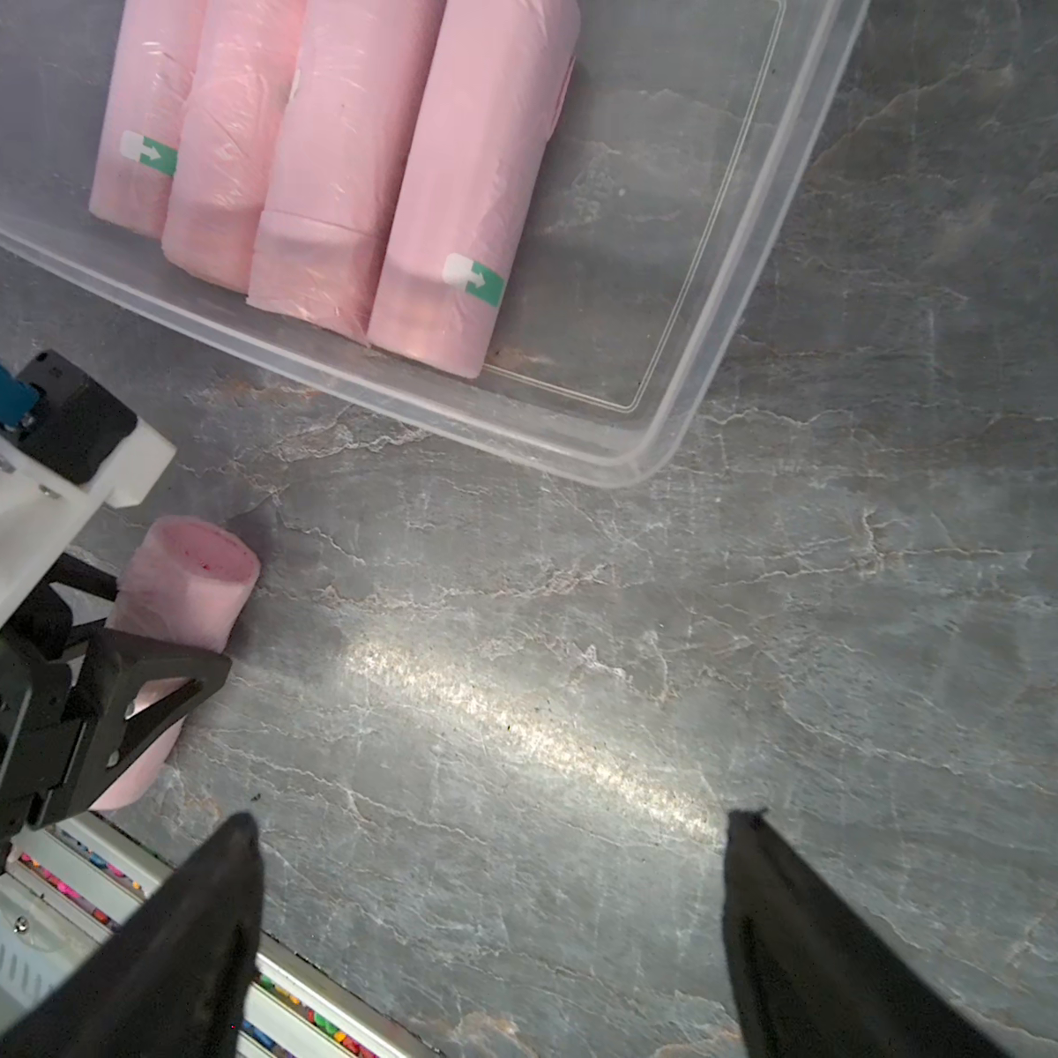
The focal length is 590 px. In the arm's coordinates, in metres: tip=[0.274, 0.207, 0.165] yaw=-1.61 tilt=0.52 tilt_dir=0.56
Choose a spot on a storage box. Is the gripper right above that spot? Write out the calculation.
Storage box: at (703, 85)
Where the gripper would land: (604, 636)
Error right in the image ≈ 0.034 m
Error up in the image ≈ 0.194 m
Image right, in the arm's axes = (cos(yaw), sin(yaw)) = (cos(-1.61), sin(-1.61)) = (-0.039, -0.999)
Image up, in the arm's axes = (-sin(yaw), cos(yaw)) = (0.999, -0.039)
Move = error right × image right + error up × image up = 0.034 × (-0.039, -0.999) + 0.194 × (0.999, -0.039) = (0.192, -0.042) m
New position = tip + move = (0.274, 0.207) + (0.192, -0.042) = (0.466, 0.165) m
Length of the move = √(0.192² + (-0.042)²) = 0.197 m
Lined up (within 0.02 m)? 0.197 ≥ 0.02, so no
